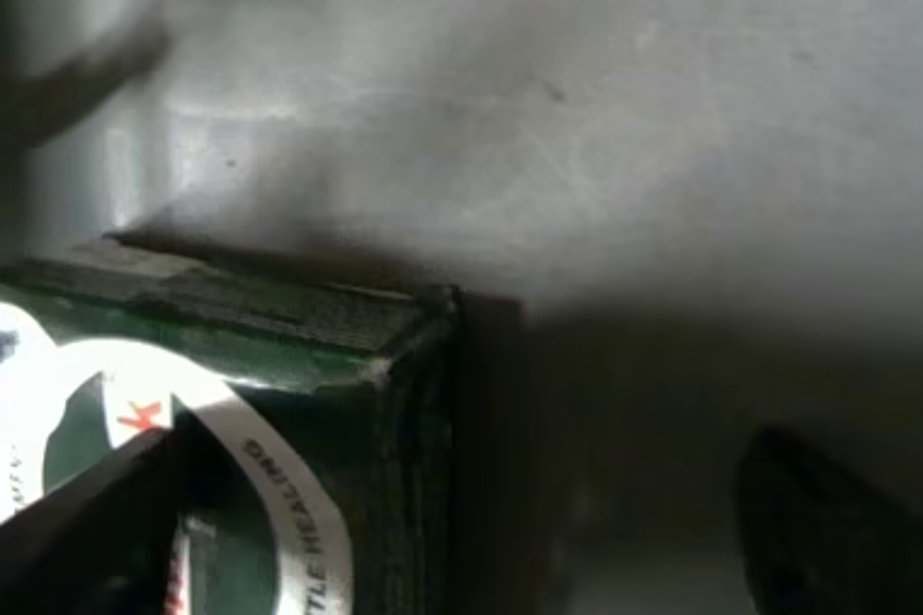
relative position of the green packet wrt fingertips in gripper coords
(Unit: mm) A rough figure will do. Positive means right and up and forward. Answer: -39, 15, 8
